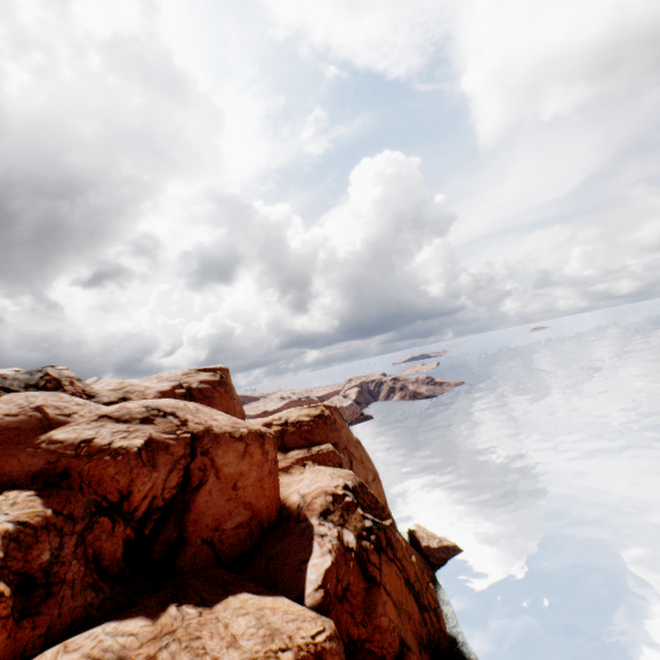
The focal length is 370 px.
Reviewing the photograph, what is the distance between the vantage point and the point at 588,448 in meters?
66.8

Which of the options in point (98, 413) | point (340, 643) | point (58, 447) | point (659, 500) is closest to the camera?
point (340, 643)

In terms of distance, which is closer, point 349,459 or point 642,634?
point 642,634

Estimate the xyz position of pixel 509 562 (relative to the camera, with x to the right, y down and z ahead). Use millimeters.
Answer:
(19630, 25668, 41800)

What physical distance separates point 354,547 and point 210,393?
19184 millimetres

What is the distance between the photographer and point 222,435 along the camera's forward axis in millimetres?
28861

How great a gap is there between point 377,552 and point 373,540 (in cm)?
76

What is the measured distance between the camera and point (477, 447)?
79127 mm

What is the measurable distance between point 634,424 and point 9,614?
92.2m

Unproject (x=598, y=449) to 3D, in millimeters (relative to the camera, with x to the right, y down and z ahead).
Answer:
(46012, 20674, 65420)

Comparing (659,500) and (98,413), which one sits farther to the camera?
(659,500)

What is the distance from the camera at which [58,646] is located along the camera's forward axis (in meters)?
14.9

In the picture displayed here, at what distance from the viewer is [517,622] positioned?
33.9 meters

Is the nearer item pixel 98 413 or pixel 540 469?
pixel 98 413

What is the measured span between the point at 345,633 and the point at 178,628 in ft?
35.5

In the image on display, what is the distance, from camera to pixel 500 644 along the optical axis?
32075 millimetres

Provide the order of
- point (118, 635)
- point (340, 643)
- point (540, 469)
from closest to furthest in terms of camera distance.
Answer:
point (118, 635) → point (340, 643) → point (540, 469)

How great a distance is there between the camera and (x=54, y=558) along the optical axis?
17.9 meters

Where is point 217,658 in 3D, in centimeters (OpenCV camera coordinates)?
(-490, 1419, 1597)

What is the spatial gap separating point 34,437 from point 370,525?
79.5ft

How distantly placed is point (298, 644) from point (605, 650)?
1080 inches

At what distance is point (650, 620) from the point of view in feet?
103

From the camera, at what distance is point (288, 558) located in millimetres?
25929
